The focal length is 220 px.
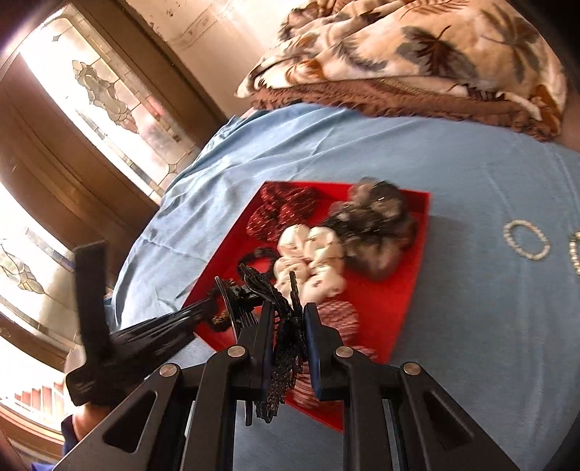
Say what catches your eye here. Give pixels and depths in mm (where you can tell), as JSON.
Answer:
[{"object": "striped scrunchie", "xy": [337, 315], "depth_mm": 179}, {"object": "pearl bracelet", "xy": [526, 239]}]

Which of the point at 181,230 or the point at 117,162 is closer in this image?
the point at 181,230

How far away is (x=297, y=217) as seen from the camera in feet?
0.89

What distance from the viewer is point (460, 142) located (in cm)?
24.3

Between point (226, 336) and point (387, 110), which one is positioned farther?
point (387, 110)

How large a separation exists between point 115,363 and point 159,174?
102.4 cm

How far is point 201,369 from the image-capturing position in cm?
6.9

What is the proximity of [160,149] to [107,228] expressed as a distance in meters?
0.44

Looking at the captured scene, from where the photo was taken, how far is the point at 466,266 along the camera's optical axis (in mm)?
167

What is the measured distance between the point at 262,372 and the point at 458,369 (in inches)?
6.85

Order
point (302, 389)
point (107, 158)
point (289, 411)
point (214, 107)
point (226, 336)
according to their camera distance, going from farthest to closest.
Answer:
point (214, 107), point (107, 158), point (226, 336), point (289, 411), point (302, 389)

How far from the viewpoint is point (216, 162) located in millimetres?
572

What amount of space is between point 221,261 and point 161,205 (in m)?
0.44

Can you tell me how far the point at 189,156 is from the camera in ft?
3.18

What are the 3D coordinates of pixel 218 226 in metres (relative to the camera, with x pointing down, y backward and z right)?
(-0.043, -0.385, -0.122)

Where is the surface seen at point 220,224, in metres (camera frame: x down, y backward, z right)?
(-0.046, -0.385, -0.117)

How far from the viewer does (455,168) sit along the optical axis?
8.91 inches

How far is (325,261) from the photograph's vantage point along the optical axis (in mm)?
211
